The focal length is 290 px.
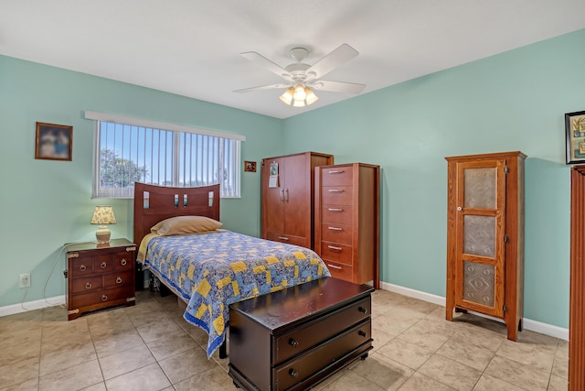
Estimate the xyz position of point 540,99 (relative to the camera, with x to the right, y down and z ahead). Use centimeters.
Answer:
(222, -86, 258)

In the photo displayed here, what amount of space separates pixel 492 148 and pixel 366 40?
1.63 meters

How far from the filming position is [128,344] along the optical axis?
7.62 feet

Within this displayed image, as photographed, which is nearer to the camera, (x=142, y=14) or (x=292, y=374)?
(x=292, y=374)

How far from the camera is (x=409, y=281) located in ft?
11.5

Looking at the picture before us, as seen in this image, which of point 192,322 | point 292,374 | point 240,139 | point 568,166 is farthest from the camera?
point 240,139

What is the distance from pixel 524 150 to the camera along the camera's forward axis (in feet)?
8.74

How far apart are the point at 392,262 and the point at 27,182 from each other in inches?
165

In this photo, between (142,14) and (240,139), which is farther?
(240,139)

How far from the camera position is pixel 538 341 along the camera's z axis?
7.93 ft

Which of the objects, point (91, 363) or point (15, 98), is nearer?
point (91, 363)

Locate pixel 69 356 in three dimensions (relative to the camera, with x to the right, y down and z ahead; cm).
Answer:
(-166, 120, 215)

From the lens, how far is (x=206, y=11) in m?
2.15

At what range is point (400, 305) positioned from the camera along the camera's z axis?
10.5 feet

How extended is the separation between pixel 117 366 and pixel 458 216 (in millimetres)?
3044

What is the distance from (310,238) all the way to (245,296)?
208cm

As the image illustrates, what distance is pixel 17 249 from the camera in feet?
9.70

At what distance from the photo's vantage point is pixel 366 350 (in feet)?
7.06

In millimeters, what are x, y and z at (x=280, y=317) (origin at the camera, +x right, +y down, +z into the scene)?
(-73, 724, 1719)

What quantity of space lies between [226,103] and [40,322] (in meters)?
3.38

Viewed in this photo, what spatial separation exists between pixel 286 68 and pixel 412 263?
260cm

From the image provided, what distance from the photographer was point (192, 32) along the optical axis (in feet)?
8.00

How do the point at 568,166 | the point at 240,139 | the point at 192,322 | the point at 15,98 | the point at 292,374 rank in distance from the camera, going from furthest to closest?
the point at 240,139, the point at 15,98, the point at 568,166, the point at 192,322, the point at 292,374
